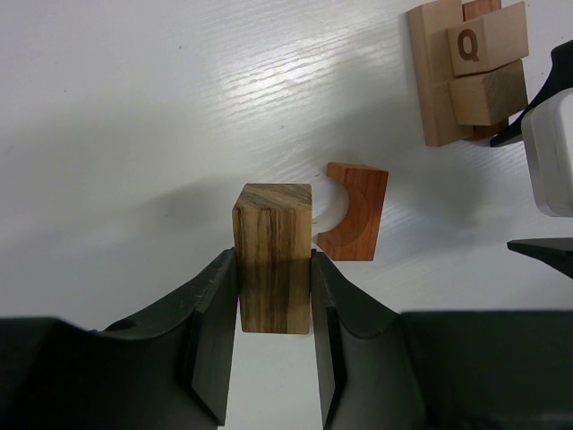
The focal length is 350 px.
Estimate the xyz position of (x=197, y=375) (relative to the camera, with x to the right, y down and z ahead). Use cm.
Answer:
(-2.1, 3.6, 7.9)

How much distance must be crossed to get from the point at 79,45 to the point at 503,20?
0.23 meters

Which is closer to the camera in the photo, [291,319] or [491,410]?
[491,410]

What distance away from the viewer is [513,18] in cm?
19.8

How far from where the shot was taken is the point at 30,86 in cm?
18.0

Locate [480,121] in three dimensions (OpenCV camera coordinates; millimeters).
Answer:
(119, -59, 218)

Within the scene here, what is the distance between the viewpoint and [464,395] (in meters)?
0.03

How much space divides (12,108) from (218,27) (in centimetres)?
11.6

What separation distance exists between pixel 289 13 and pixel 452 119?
12.7cm

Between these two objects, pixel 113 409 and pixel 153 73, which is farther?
pixel 153 73

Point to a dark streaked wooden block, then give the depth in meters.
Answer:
[274,224], 0.130 meters

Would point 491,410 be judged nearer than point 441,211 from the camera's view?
Yes

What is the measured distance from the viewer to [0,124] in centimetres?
18.0

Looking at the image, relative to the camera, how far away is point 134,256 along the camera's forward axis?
216 mm

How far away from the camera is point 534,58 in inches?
10.20

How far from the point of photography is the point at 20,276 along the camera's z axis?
20.1 cm

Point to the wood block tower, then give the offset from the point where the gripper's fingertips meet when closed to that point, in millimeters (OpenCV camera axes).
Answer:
(471,72), offset (118, -107, 65)

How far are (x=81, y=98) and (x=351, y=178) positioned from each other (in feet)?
0.52

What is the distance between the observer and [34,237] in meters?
0.20
